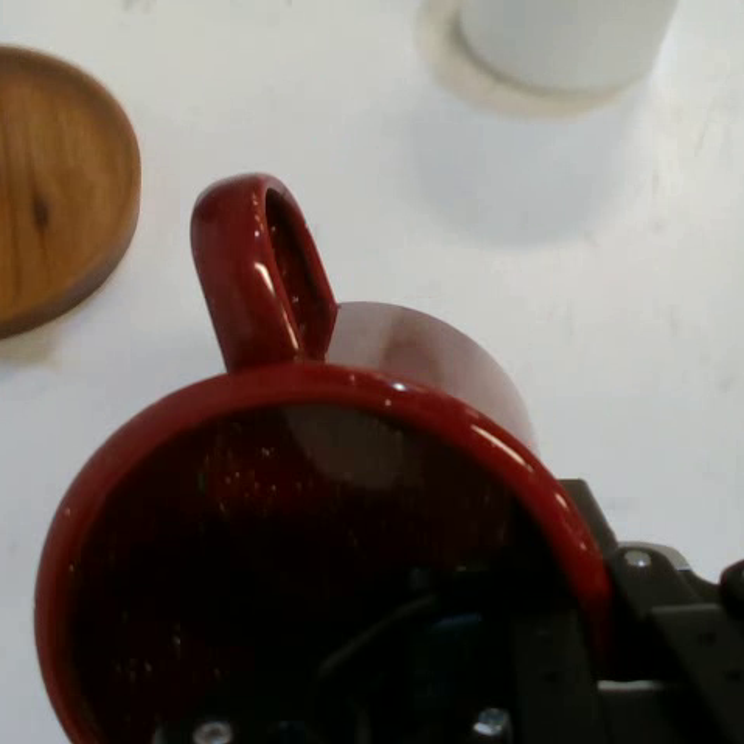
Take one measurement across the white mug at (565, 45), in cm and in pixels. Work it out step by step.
Real span ≈ 8.6 cm
Edge pixels: (469, 45), (659, 45)
Span in the image = 659 - 469 = 190 px
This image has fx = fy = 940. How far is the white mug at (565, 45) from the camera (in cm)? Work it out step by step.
Distance = focal length × real span / span in the image = 940 × 8.6 / 190 = 42.5 cm
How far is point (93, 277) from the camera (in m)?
0.37
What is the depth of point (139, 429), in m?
0.14
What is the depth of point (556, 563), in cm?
13.4
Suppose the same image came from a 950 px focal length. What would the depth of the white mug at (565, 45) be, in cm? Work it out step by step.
Distance = focal length × real span / span in the image = 950 × 8.6 / 190 = 43.0 cm
